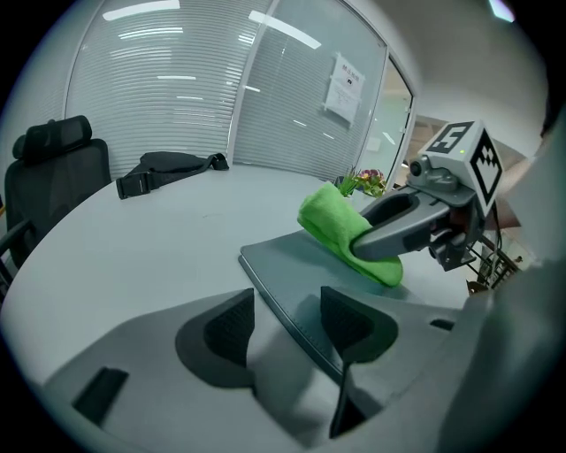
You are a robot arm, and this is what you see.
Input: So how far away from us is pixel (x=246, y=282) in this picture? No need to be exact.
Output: 5 in.
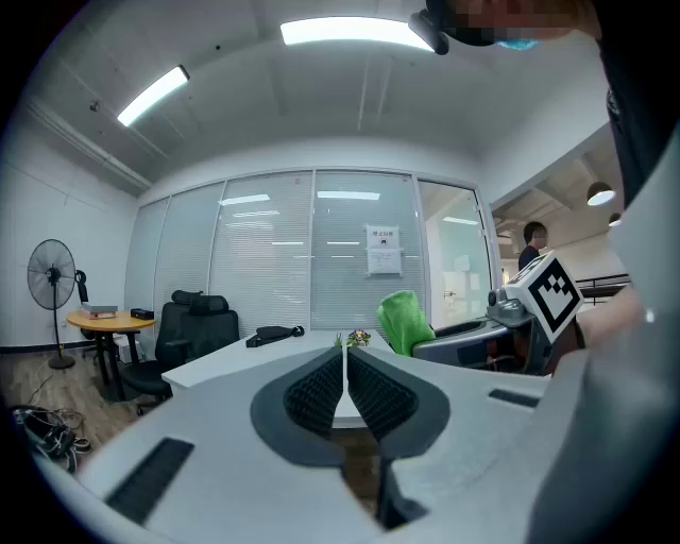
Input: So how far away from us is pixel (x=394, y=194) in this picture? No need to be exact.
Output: 60 in.
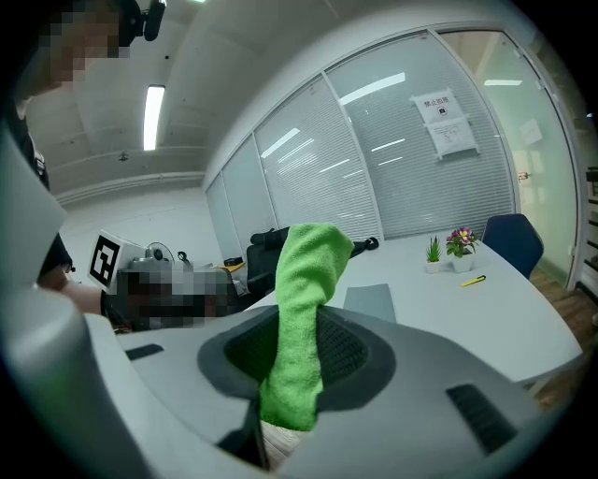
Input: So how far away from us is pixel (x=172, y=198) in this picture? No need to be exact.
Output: 98 in.
